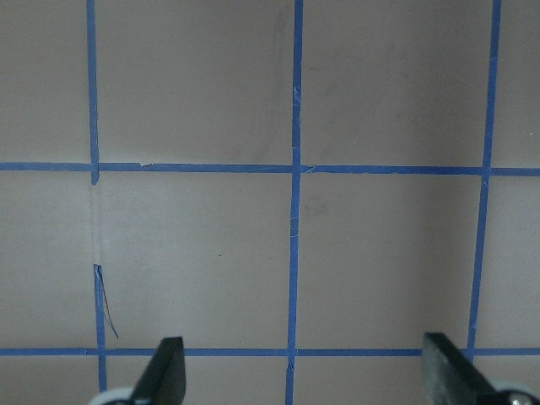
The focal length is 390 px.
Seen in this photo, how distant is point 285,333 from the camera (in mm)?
513

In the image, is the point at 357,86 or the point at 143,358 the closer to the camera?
the point at 357,86

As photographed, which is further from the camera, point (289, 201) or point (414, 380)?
point (414, 380)

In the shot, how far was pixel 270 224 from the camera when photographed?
19.49 inches

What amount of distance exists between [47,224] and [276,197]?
287 millimetres

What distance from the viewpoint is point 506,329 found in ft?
1.706

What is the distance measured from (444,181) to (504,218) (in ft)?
0.307

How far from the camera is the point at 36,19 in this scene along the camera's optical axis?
1.503 feet

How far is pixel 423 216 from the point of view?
1.635 feet

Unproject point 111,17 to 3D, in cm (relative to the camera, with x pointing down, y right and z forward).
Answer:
(-21.8, -18.8, 46.0)

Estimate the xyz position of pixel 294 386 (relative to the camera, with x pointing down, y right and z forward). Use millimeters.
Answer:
(244, 30, 523)

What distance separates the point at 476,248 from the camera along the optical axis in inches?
19.90

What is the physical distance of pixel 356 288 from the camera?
50.8 cm

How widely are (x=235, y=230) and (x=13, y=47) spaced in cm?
34.2

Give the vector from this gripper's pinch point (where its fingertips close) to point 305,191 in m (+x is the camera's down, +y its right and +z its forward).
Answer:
(-0.071, 0.031, 0.331)

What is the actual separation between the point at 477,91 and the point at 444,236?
0.184 meters

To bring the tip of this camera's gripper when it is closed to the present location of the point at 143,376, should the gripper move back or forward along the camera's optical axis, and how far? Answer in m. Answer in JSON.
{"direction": "back", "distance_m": 0.043}

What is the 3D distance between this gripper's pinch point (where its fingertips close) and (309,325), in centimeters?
36.9

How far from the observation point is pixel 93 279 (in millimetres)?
499

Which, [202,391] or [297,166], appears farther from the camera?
[202,391]

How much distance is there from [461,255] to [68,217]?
0.500 meters

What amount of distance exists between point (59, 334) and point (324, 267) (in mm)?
354

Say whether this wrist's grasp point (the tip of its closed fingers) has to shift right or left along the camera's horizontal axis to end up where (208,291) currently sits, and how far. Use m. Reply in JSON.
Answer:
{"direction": "left", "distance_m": 0.093}

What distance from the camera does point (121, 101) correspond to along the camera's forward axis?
47.2 centimetres

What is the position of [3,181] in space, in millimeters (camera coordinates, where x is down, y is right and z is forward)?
(-26, -330, 481)
